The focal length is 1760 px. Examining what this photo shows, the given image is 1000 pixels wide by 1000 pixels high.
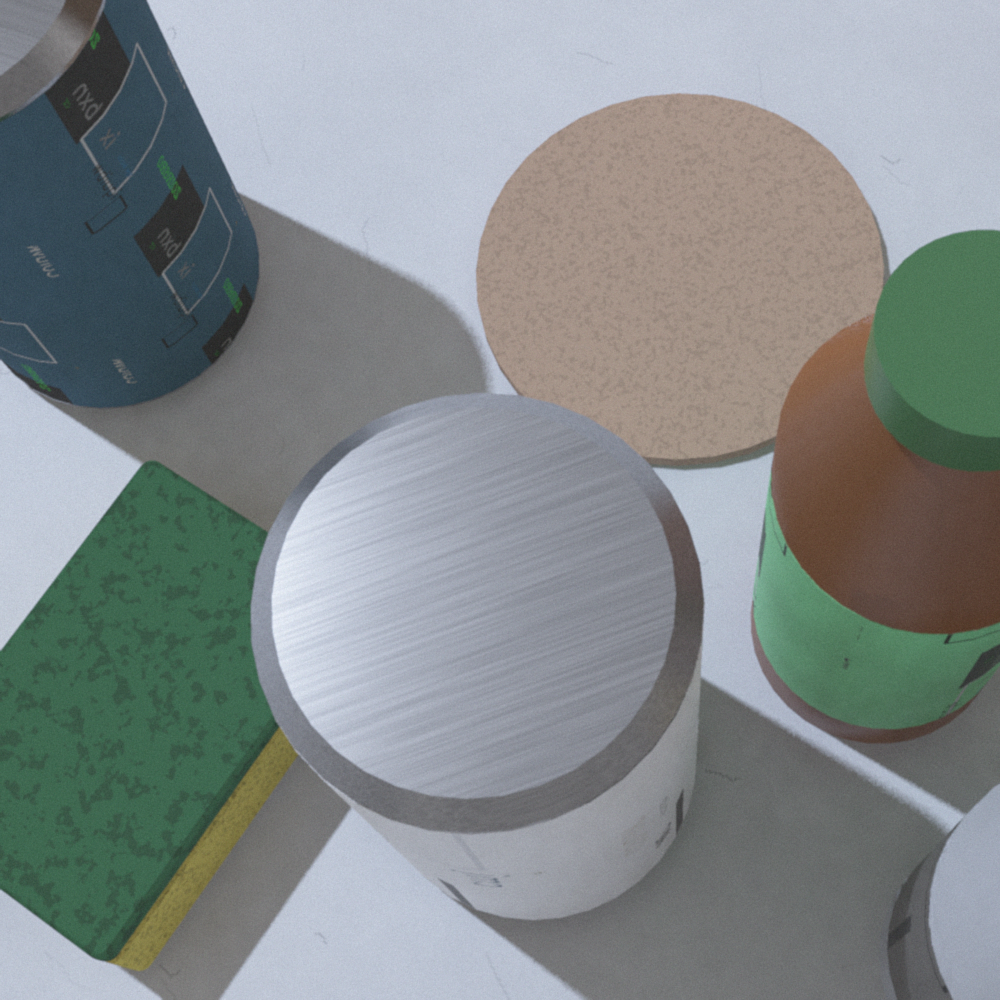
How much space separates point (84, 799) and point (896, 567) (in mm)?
168

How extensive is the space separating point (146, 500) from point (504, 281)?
0.096 meters

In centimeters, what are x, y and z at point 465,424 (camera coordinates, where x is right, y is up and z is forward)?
(-0.5, 1.1, 26.0)

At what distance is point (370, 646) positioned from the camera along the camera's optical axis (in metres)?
0.250

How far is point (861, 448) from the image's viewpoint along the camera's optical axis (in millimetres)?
253

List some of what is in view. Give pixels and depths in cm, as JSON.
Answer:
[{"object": "coaster", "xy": [675, 271], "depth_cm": 39.5}]

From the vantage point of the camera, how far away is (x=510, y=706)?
0.245 metres

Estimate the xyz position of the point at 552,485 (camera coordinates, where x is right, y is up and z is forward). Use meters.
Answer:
(0.008, 0.002, 0.255)

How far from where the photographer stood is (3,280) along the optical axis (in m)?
0.336

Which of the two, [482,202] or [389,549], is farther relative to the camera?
[482,202]

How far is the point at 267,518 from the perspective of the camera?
38.9 cm

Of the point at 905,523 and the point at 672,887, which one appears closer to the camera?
the point at 905,523

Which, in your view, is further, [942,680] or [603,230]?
[603,230]

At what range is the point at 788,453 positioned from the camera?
0.271 m

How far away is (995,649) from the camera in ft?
0.984

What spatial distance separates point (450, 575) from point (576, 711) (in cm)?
2.7

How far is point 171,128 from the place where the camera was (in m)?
0.335

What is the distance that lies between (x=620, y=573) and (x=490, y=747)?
1.21 inches
